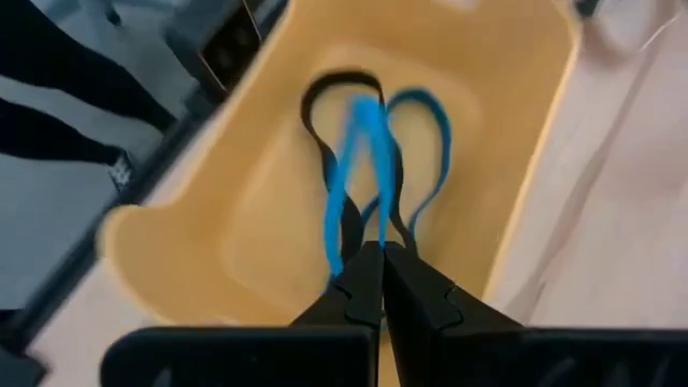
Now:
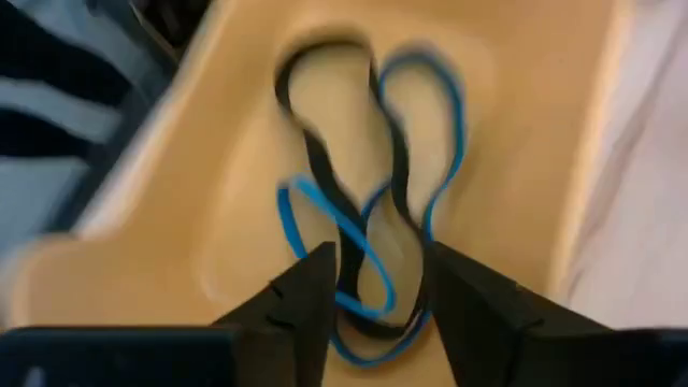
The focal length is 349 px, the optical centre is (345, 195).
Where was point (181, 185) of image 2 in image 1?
[218, 184]
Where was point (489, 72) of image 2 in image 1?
[475, 112]
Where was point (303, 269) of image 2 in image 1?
on the gripper
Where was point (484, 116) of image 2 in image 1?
[468, 148]
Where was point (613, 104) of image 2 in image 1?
[577, 146]
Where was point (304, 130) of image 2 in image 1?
[321, 145]
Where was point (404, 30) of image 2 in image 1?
[408, 72]
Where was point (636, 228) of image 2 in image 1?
[589, 250]
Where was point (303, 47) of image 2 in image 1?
[327, 78]
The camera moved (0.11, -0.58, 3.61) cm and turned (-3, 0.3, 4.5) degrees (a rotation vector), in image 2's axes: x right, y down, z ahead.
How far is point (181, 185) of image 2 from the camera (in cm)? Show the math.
Same point in image 1: (218, 184)
Lens distortion: small
With the camera's turn undone = (218, 184) rotated by (3, -0.3, -4.5) degrees = (214, 176)
Shift in x = 214 - 181 = 33 px
Pixels from centre = 214 - 345 = -131 px
Depth = (focal length * move right - pixels from centre * move ahead) / shift = (349 * 0.11 - (-131) * 3.61) / 33 = (38.39 - (-472.91)) / 33 = 511.3 / 33 = 15.5 cm
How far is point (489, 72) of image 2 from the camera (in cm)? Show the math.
Same point in image 1: (475, 112)
Lens distortion: small
With the camera's turn undone = (475, 112) rotated by (3, -0.3, -4.5) degrees = (467, 83)
Shift in x = 467 - 489 = -22 px
Pixels from centre = 467 - 345 = 122 px
Depth = (focal length * move right - pixels from centre * move ahead) / shift = (349 * 0.11 - 122 * 3.61) / (-22) = (38.39 - 440.42) / (-22) = -402.03 / (-22) = 18.3 cm
